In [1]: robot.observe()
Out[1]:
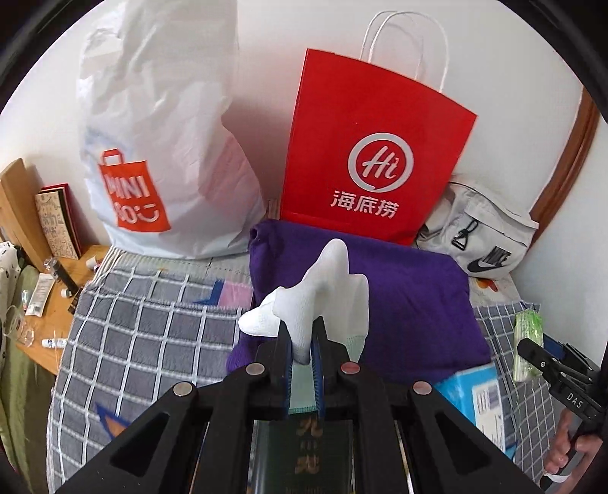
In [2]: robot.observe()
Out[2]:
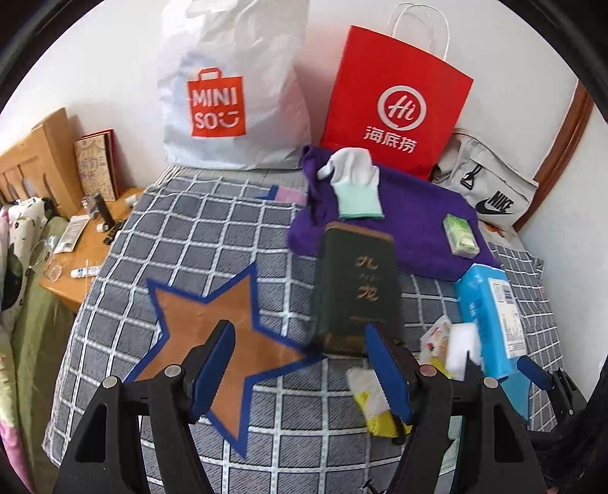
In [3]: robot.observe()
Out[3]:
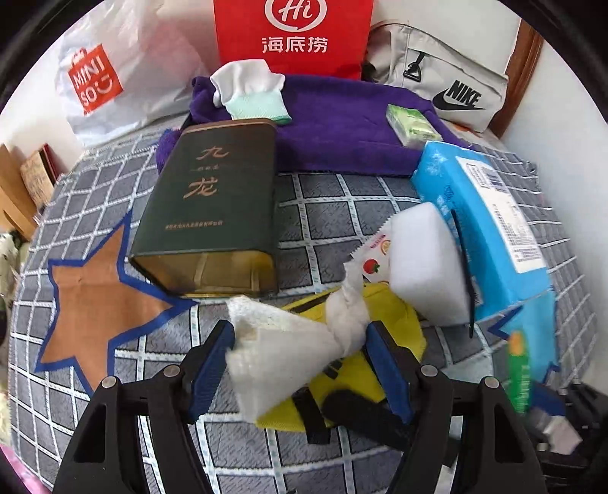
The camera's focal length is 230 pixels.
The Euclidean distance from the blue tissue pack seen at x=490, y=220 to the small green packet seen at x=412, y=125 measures 168 millimetres.
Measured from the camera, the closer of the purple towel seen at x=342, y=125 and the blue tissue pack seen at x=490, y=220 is the blue tissue pack.
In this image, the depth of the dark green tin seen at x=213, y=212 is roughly 106 millimetres.
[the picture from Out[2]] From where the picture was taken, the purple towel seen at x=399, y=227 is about 340 millimetres away.
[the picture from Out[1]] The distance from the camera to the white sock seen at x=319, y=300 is 115 millimetres.
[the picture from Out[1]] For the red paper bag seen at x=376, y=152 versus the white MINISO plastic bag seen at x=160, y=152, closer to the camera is the white MINISO plastic bag.
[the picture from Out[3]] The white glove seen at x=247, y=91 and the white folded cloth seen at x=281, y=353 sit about 291 millimetres from each other.
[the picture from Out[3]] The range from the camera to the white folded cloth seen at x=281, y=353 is 97 millimetres.
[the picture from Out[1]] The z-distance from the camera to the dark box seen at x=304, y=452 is 136 millimetres.
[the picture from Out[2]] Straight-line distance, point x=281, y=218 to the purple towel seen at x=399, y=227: 183 millimetres.
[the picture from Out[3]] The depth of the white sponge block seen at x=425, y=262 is 105 millimetres.
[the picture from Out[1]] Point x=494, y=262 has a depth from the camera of 356 millimetres.
